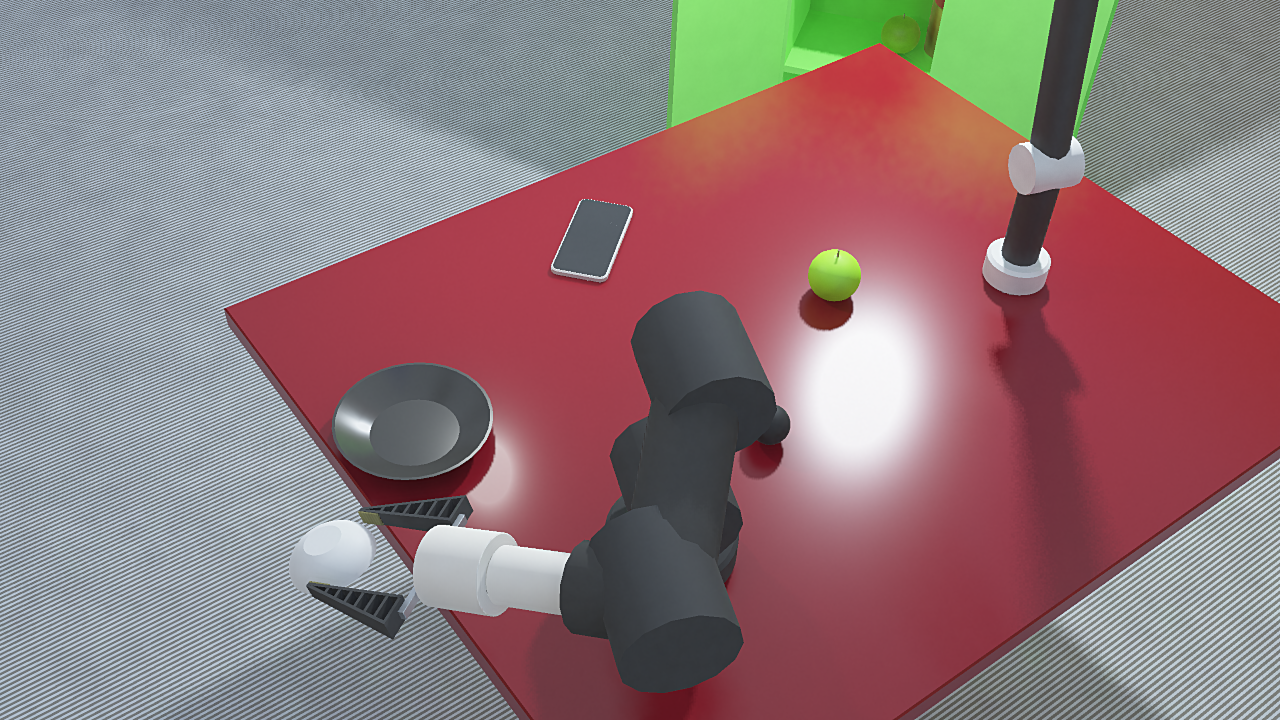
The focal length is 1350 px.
which is nearer, the surface at (635, 442) or the phone at (592, 240) Answer: The surface at (635, 442)
How far is the surface at (984, 277) from me, looking through this camera (m)? Answer: 1.61 m
From the camera, how far is the plate at (412, 421) (m)? Answer: 1.42 m
Let me know whether the bowl at (332, 554) is farther from the camera than 1.9 m. Answer yes or no. Answer: No
checking depth order, the surface at (1058, 130) or the surface at (621, 670) nearer the camera? Answer: The surface at (621, 670)
What's the depth to the surface at (391, 376) (m)? Answer: 1.44 m
Say whether the surface at (87, 261) is located less than 4 m from the camera that shot this. Answer yes or no. Answer: Yes
Under 0.8 m from the camera, the surface at (678, 677)? Answer yes or no. Answer: No
